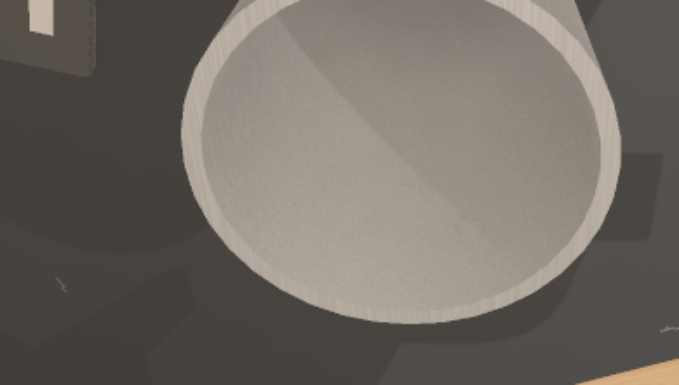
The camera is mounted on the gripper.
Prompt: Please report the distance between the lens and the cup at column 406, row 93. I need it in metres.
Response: Around 0.222 m.

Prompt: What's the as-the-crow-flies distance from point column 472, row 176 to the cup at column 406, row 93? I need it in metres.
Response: My estimate is 0.032 m.

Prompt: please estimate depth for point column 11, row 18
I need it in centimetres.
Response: Roughly 26.9 cm from the viewpoint.

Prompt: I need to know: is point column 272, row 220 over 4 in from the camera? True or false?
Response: True.

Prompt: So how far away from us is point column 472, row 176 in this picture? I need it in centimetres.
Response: About 19.8 cm from the camera.

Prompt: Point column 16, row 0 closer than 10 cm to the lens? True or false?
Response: False.

